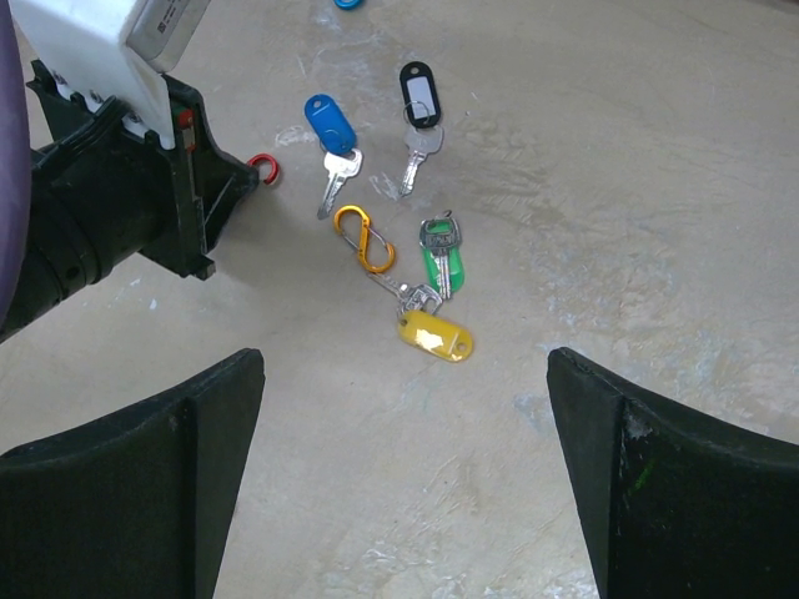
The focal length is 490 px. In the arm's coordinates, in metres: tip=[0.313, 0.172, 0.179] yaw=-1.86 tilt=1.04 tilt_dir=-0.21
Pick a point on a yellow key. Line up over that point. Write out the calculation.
Yellow key: pixel (431, 333)
Where the gripper would land: (442, 366)
Error right in the image: about -0.006 m
Error up in the image: about 0.021 m
Image right, in the arm's axes = (cos(yaw), sin(yaw)) = (cos(-1.86), sin(-1.86)) = (-0.285, -0.958)
Image up, in the arm's axes = (-sin(yaw), cos(yaw)) = (0.958, -0.285)
Move = error right * image right + error up * image up = -0.006 * (-0.285, -0.958) + 0.021 * (0.958, -0.285) = (0.022, 0.000) m
Target = tip + move = (0.313, 0.172) + (0.022, 0.000) = (0.335, 0.172) m
Length of the move = sqrt(0.022^2 + 0.000^2) = 0.022 m
Lined up already (within 0.02 m)? 0.022 >= 0.02, so no
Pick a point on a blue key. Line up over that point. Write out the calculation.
Blue key: pixel (326, 117)
Where the gripper would land: (442, 366)
Error right in the image: about -0.075 m
Error up in the image: about 0.169 m
Image right, in the arm's axes = (cos(yaw), sin(yaw)) = (cos(-1.86), sin(-1.86)) = (-0.285, -0.958)
Image up, in the arm's axes = (-sin(yaw), cos(yaw)) = (0.958, -0.285)
Move = error right * image right + error up * image up = -0.075 * (-0.285, -0.958) + 0.169 * (0.958, -0.285) = (0.183, 0.024) m
Target = tip + move = (0.313, 0.172) + (0.183, 0.024) = (0.496, 0.196) m
Length of the move = sqrt(0.183^2 + 0.024^2) = 0.185 m
Lined up already (within 0.02 m)? 0.185 >= 0.02, so no
